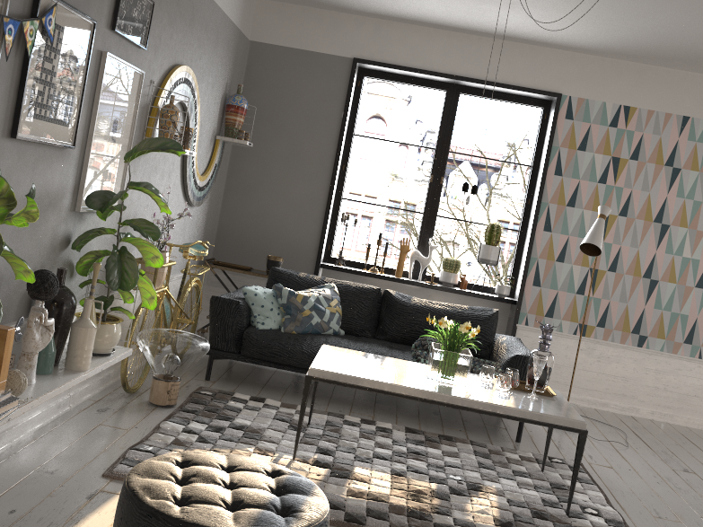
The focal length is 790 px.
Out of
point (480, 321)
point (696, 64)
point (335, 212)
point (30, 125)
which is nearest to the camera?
point (30, 125)

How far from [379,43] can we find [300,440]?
12.5 feet

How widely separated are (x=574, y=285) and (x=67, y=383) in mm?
4699

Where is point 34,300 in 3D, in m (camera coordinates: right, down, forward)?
(-1.47, 0.17, 3.68)

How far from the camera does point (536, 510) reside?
4.07 meters

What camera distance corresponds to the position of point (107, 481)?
137 inches

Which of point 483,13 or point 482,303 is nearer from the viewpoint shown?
point 483,13

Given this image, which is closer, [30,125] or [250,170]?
[30,125]

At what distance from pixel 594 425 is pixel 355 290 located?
2199 millimetres

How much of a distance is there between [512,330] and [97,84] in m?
4.32

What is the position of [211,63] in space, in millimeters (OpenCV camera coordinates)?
(-1046, -1496, 5871)

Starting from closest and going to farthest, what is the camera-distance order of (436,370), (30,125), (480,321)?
1. (30,125)
2. (436,370)
3. (480,321)

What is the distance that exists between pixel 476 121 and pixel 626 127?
31150mm

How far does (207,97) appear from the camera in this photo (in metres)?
5.96

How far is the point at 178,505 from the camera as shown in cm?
261

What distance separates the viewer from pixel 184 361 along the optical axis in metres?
4.59

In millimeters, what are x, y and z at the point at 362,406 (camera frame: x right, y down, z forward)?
(75, 990, 5572)

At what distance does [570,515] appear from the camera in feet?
13.4

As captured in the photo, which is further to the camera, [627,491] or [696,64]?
[696,64]

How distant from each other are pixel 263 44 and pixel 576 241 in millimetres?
3246

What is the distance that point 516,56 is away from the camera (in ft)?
22.4

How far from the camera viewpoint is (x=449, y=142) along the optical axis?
7097 mm

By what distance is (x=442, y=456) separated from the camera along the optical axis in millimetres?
4720
